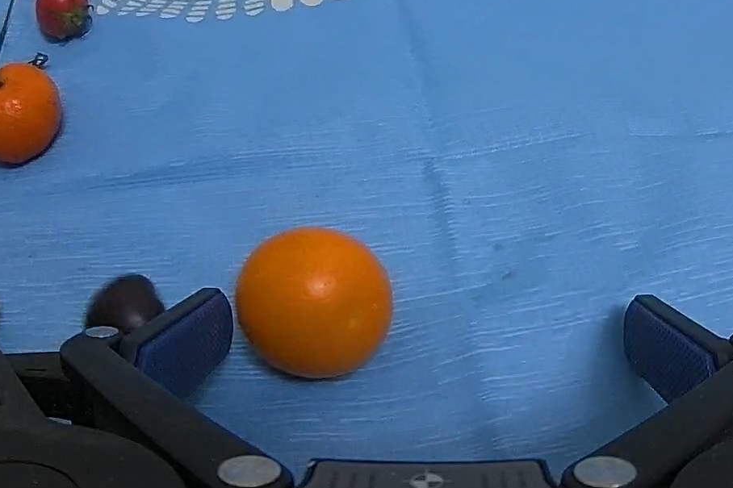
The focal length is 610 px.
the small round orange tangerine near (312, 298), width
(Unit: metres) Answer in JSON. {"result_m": 0.038}
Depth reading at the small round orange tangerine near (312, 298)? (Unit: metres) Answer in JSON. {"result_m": 0.132}
